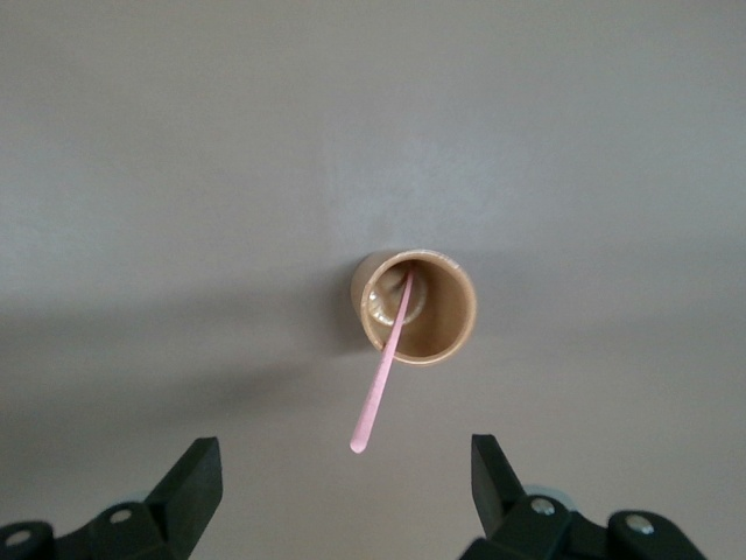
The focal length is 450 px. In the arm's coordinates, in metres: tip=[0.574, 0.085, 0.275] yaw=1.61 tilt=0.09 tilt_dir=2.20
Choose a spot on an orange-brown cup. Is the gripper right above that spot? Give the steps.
Orange-brown cup: at (441, 309)
Going straight down, the gripper lands at: (341, 326)
Gap right in the picture ~ 0.082 m
Gap up in the picture ~ 0.022 m
Picture right, in the arm's axes = (cos(yaw), sin(yaw)) = (cos(1.61), sin(1.61)) = (-0.039, 0.999)
Picture up, in the arm's axes = (-sin(yaw), cos(yaw)) = (-0.999, -0.039)
Move = gap right * picture right + gap up * picture up = 0.082 * (-0.039, 0.999) + 0.022 * (-0.999, -0.039) = (-0.025, 0.081) m
Goal = tip + move = (0.574, 0.085) + (-0.025, 0.081) = (0.549, 0.166) m
Length of the move = sqrt((-0.025)**2 + 0.081**2) = 0.085 m
Lined up (within 0.02 m)? 0.085 >= 0.02, so no
